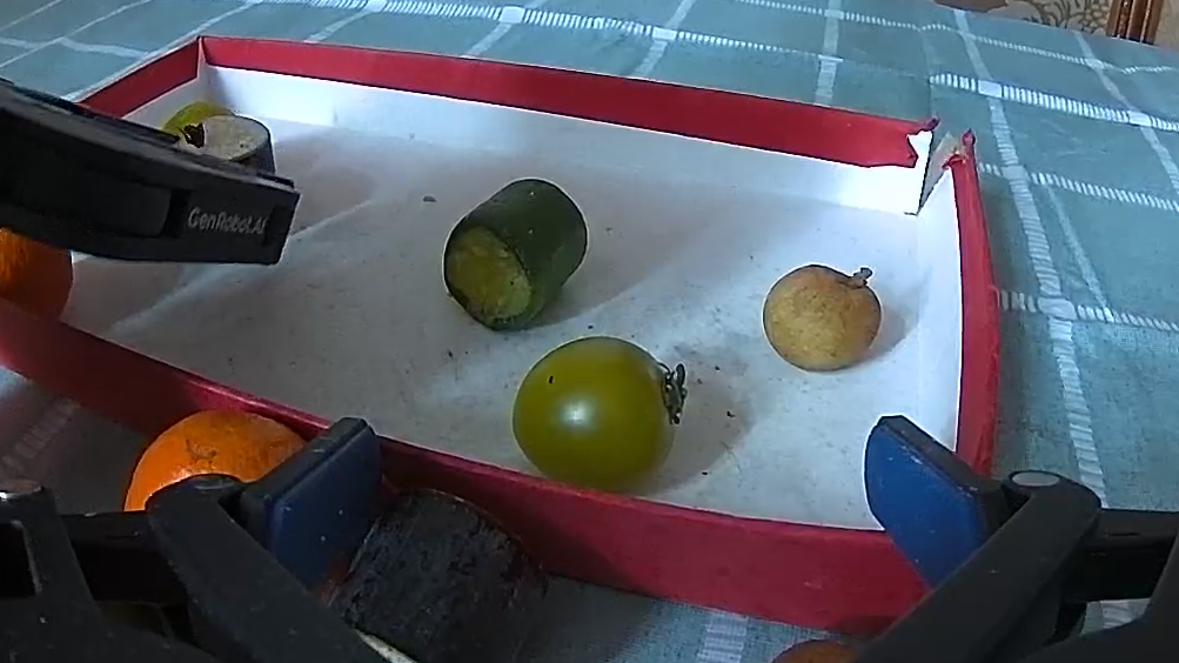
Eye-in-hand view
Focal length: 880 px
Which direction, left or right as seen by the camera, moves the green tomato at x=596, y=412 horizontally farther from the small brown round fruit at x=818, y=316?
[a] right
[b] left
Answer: [b] left
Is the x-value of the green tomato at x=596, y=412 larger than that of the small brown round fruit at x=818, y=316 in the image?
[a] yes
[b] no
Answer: [b] no
